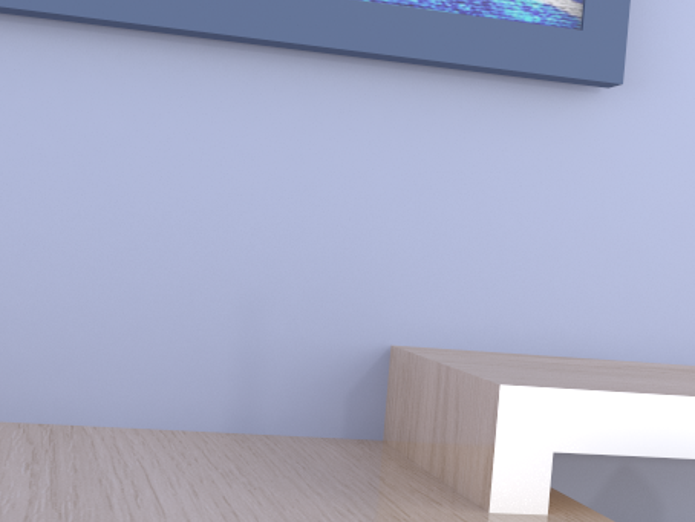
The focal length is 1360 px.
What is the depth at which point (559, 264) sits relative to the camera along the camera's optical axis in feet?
5.79

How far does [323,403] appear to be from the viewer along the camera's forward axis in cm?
171

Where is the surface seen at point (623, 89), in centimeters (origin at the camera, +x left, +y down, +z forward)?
(-36, -23, 178)

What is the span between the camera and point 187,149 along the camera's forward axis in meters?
1.67

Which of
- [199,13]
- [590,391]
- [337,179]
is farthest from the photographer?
[337,179]

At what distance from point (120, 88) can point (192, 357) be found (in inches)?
13.2

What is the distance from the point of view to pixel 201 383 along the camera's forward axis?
1.68 m

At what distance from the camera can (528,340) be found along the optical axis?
5.76ft

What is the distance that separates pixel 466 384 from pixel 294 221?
405 mm

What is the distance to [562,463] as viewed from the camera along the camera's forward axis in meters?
1.77

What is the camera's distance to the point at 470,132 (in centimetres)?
174

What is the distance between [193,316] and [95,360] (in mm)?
128

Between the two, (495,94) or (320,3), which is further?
(495,94)

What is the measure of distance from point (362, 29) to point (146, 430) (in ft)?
1.79

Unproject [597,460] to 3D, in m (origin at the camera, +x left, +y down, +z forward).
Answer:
(-0.33, 0.26, 1.78)

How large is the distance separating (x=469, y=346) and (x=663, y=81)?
1.44 feet

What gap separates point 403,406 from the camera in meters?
1.63

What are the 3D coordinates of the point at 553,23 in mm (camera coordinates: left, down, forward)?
(-256, -295, 1683)

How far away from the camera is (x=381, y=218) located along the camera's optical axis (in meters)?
1.72

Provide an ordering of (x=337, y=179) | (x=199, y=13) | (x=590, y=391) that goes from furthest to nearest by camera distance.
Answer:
(x=337, y=179), (x=199, y=13), (x=590, y=391)

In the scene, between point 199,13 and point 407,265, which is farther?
point 407,265

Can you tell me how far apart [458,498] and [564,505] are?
0.11 metres
